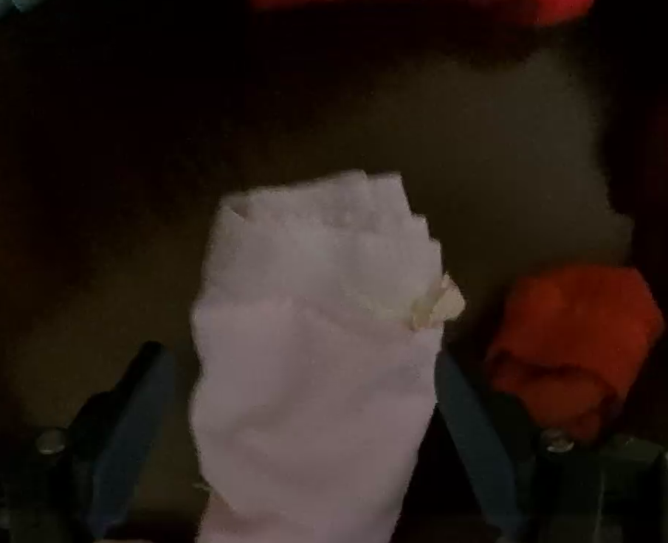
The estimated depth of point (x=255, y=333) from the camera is 12.1 centimetres.
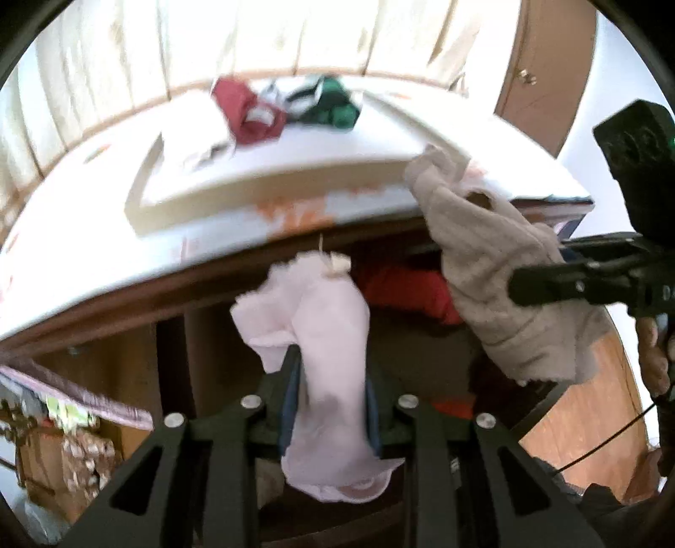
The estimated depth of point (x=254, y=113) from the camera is 21.4 centimetres.
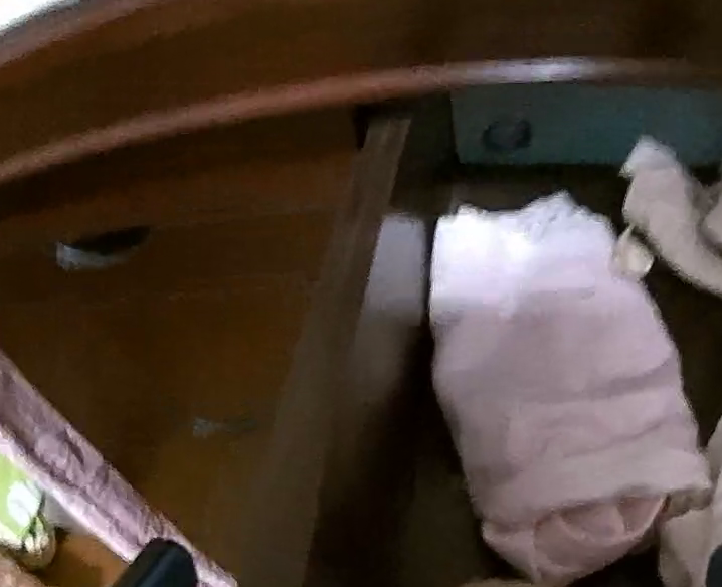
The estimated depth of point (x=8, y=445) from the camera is 37.5 centimetres.
